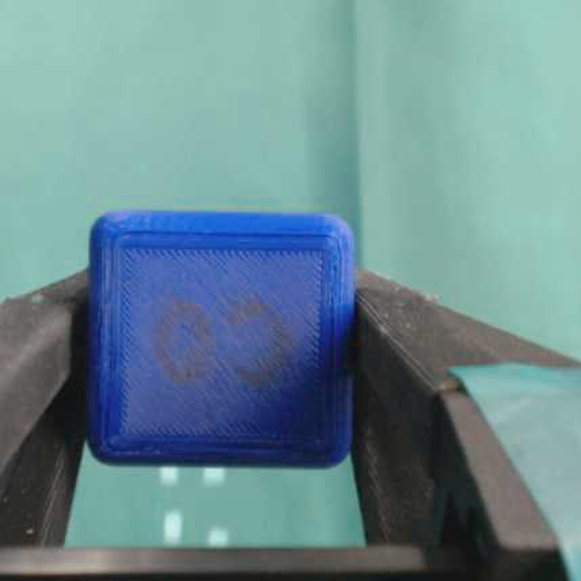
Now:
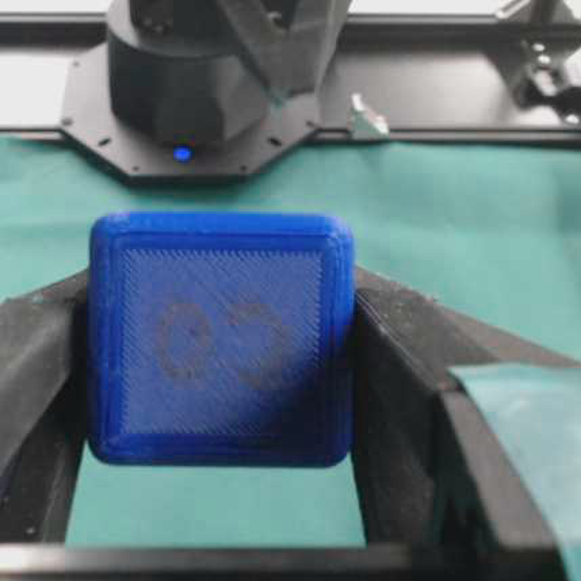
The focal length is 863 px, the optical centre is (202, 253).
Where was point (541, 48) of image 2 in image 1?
out of view
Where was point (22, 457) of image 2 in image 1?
on the gripper
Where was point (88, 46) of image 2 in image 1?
out of view
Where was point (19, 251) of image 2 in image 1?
out of view
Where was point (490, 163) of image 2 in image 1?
out of view
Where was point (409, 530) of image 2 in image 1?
on the gripper
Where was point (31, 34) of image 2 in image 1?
out of view
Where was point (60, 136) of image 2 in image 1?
out of view
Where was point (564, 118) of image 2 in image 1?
out of view
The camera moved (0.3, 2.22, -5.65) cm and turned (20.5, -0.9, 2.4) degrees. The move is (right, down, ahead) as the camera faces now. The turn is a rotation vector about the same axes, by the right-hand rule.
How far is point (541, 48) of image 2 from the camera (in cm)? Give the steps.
Same point in image 1: out of view, so can't triangulate
Depth: about 75.7 cm
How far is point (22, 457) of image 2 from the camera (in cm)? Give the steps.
Same point in image 1: it moves with the camera, so can't triangulate
Depth: about 13.1 cm
